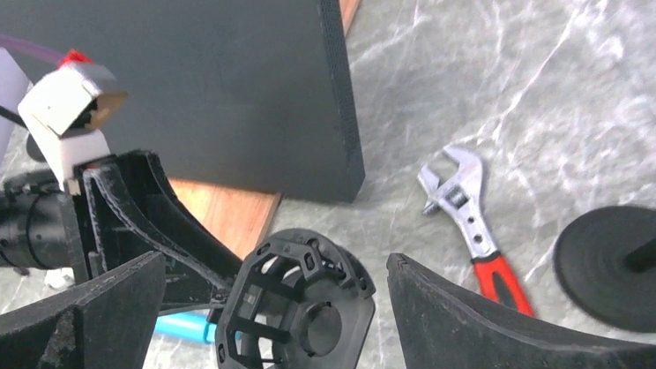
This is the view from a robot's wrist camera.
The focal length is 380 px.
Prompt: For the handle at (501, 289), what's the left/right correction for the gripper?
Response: Right 20 cm

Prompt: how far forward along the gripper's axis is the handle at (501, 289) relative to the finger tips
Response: 9 cm

